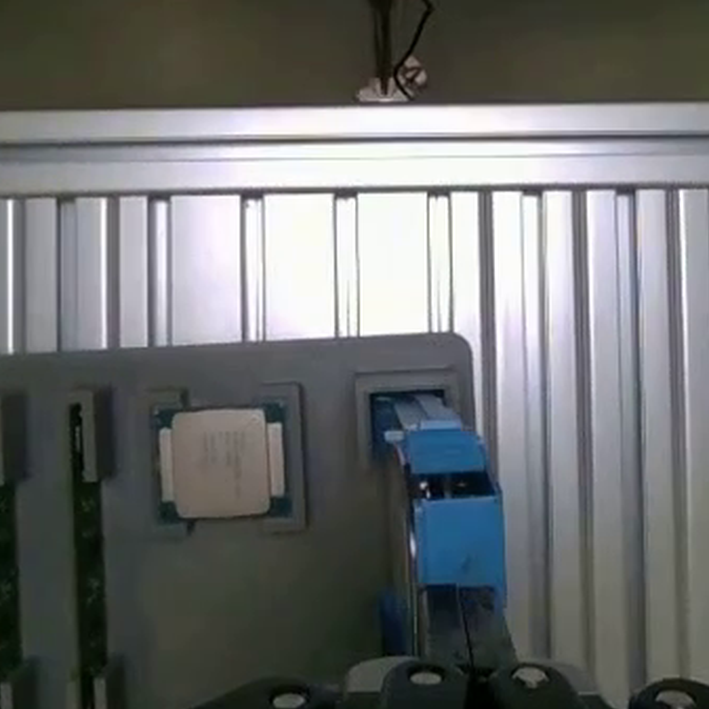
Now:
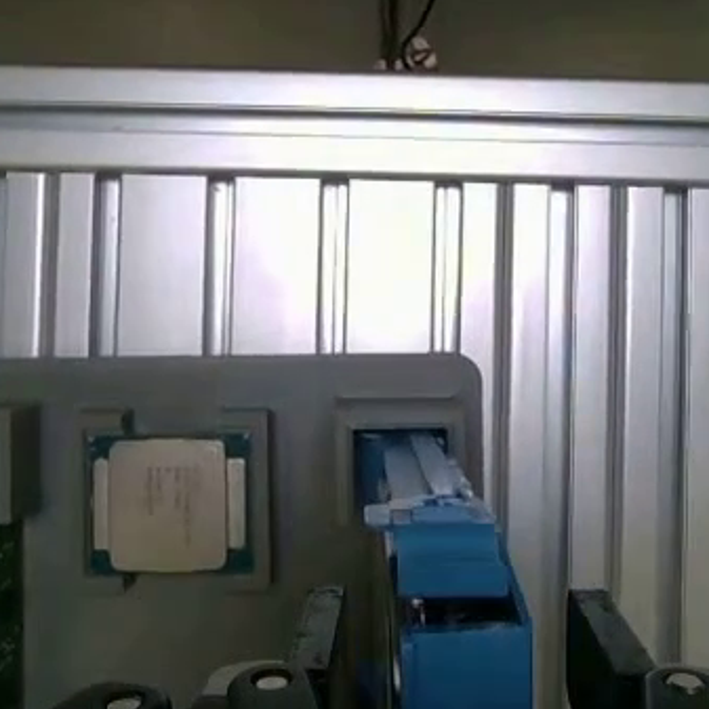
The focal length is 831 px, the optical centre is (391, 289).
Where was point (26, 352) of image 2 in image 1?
[96, 344]
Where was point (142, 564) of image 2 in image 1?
[202, 512]
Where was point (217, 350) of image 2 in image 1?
[253, 337]
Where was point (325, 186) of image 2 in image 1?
[337, 199]
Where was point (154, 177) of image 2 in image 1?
[196, 197]
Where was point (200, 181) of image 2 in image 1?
[234, 199]
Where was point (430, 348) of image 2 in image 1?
[428, 328]
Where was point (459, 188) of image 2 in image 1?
[448, 197]
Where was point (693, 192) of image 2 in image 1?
[640, 193]
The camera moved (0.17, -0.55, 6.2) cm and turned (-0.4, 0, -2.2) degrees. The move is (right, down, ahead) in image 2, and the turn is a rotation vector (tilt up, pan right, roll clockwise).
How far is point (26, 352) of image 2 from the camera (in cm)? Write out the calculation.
Match in image 1: (96, 344)
Lens distortion: small
Without the rotation = (96, 344) rotated by (0.4, 0, 2.2) degrees = (94, 327)
Shift in x = 94 - 26 = 68 px
Pixels from centre = 94 - 391 = -297 px
Depth = (focal length * move right - pixels from centre * move ahead) / shift = (831 * 0.17 - (-297) * 6.2) / 68 = (141.27 - (-1841.4)) / 68 = 1982.67 / 68 = 29.2 cm
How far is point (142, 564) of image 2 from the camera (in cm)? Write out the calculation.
Match in image 1: (202, 512)
Lens distortion: small
Without the rotation = (202, 512) rotated by (0.4, 0, 2.2) degrees = (194, 498)
Shift in y = 498 - 564 = -66 px
Pixels from centre = 498 - 289 = 209 px
Depth = (focal length * move down - pixels from centre * move ahead) / shift = (831 * (-0.55) - 209 * 6.2) / (-66) = (-457.05 - 1295.8) / (-66) = -1752.85 / (-66) = 26.6 cm
